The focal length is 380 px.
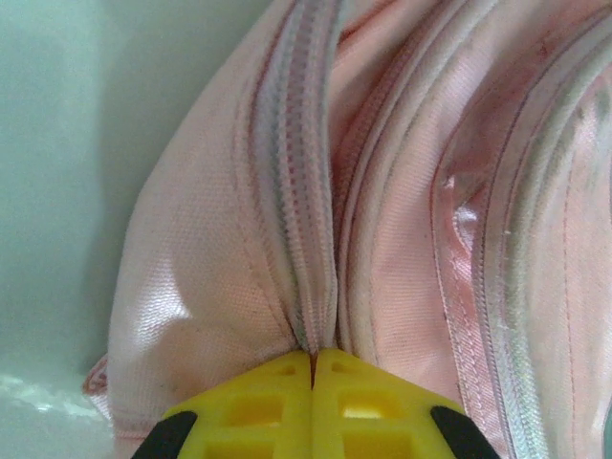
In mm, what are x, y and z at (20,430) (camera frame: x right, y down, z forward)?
(-71, 50, 92)

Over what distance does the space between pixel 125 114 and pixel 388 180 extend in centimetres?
6.5

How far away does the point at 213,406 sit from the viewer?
0.064 meters

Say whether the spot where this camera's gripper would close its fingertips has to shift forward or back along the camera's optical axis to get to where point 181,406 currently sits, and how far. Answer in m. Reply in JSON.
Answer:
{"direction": "back", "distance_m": 0.028}

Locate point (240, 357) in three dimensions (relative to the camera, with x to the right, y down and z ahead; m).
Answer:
(-0.015, 0.029, 0.086)

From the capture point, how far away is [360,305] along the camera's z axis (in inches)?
3.77

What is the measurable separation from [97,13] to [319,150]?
55mm

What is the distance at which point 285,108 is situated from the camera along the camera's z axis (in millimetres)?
77

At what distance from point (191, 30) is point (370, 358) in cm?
9.5

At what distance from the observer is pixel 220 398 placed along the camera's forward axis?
6.7 cm

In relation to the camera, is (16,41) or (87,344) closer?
(16,41)

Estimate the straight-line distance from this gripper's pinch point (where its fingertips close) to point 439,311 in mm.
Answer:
47

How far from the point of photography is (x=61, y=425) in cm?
9.7

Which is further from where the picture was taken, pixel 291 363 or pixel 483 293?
pixel 483 293

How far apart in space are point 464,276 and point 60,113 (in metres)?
0.114

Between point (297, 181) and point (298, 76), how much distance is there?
0.021m

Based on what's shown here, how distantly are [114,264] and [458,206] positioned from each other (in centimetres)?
9.7

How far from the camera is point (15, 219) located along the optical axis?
0.080 m

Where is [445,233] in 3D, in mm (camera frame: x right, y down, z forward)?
(41, 1, 112)

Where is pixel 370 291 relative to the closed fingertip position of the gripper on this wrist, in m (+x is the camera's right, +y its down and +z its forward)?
(0.015, -0.019, 0.004)

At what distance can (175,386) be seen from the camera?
8.7cm

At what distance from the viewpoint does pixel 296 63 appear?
77mm

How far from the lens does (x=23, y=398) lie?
0.297ft

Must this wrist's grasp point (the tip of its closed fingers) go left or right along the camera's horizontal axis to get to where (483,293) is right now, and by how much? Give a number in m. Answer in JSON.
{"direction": "right", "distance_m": 0.052}

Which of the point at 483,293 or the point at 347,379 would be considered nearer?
the point at 347,379
